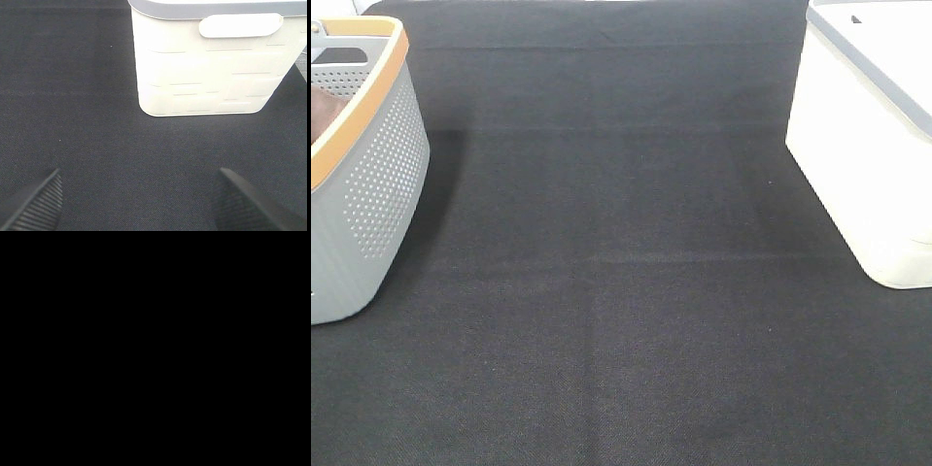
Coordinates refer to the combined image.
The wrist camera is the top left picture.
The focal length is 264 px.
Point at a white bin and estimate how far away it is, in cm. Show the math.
Position in the image: (214, 59)
Opposite edges: (135, 58), (297, 58)
Size in the image = 297 - 135 = 162 px
Physical size ~ 19.7 cm
Distance from the camera = focal length * physical size / size in the image = 264 * 19.7 / 162 = 32.1 cm
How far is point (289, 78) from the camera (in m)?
0.483
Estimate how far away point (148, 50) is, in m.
0.314
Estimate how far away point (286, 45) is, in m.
0.306
